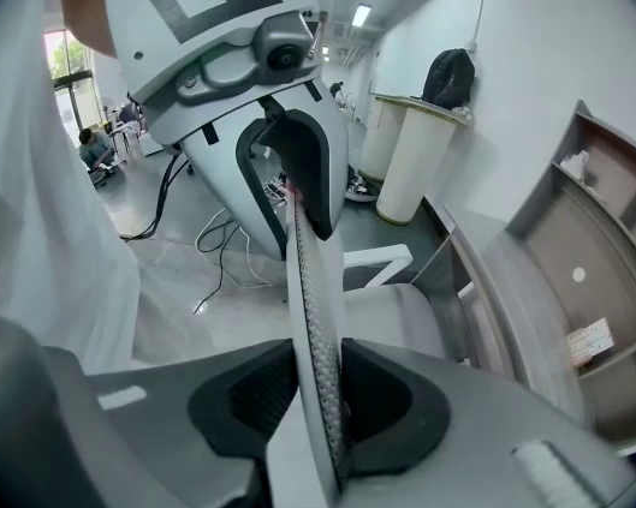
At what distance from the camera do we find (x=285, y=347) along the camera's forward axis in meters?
0.09

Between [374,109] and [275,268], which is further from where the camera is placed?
[374,109]

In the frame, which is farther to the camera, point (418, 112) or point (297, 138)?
point (418, 112)

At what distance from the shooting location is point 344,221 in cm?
115.2

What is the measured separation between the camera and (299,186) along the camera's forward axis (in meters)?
0.13

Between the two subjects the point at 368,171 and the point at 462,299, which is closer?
the point at 462,299

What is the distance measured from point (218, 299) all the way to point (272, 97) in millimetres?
1151

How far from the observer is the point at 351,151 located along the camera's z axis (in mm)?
2202

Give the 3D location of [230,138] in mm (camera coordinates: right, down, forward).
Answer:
(-46, -59, 79)

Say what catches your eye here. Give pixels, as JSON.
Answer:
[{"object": "backrest", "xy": [310, 328]}]

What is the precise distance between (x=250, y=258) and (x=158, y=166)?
2098mm

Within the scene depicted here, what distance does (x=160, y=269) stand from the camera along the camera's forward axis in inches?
42.01

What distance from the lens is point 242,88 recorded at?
0.07 meters

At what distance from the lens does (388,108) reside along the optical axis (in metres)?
1.17

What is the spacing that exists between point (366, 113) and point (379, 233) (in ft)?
13.73

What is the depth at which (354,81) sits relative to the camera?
4152 mm

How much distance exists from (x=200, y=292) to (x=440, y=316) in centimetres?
135.8

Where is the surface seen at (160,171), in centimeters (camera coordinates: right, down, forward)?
(-182.0, -94.4, 160.0)
